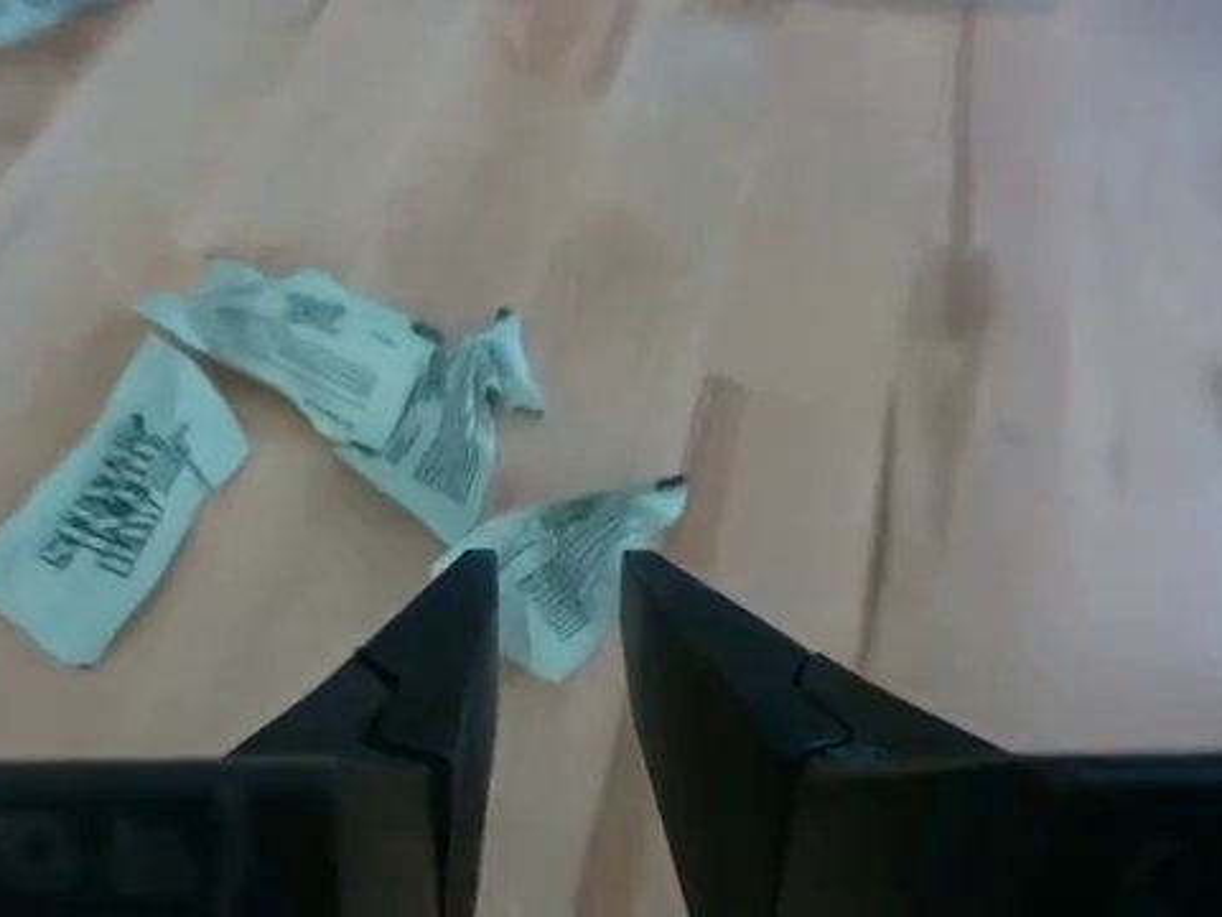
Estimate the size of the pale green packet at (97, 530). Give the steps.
Real size ≈ 5.7 cm
Edge pixels: (23, 627), (209, 385)
Size in pixels = √((209 − 23)² + (627 − 385)²) = 305 px
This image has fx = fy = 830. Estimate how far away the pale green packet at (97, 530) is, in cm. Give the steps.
Distance = focal length × real size ÷ size in pixels = 830 × 5.7 ÷ 305 = 15.5 cm
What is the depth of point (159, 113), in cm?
21.4
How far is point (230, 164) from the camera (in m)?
0.209
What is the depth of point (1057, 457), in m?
0.192
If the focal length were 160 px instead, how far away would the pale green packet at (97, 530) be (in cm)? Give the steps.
Distance = focal length × real size ÷ size in pixels = 160 × 5.7 ÷ 305 = 3.0 cm
